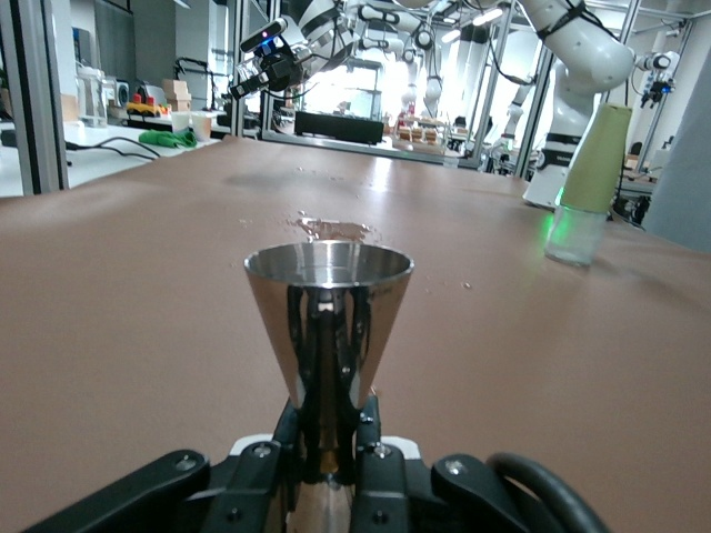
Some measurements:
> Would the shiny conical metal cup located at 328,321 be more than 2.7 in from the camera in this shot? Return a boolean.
True
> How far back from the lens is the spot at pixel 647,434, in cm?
The camera is 29.1 cm from the spot at pixel 647,434.
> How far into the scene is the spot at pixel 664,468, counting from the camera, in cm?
That's 26.2 cm.
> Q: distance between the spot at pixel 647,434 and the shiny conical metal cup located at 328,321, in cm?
About 29.5 cm, straight-line.
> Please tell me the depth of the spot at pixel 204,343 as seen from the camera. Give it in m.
It's 0.319 m away.
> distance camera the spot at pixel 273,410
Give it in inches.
Around 10.4 in.
